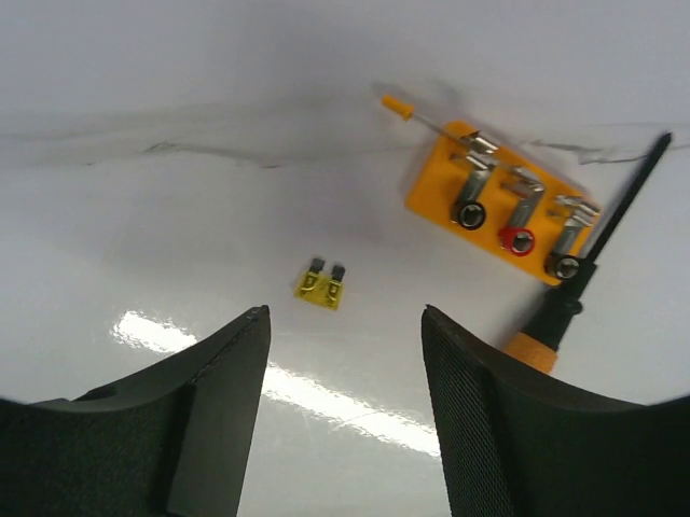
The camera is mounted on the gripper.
Question: If the aim is to nudge the loose yellow fuse so it ends up further from the flat orange terminal block near (500, 201), should the gripper contact the loose yellow fuse on its right or left side from the camera's perspective?
A. right
B. left
Answer: A.

Question: If someone pokes the left side of the flat orange terminal block near (500, 201) from the camera's perspective, does it slide closer or farther with respect to the loose yellow fuse?
A. closer
B. farther
Answer: B.

Question: If the photo were a map with north at the top, would the loose yellow fuse be north of the flat orange terminal block near (500, 201)?
A. no
B. yes
Answer: A.

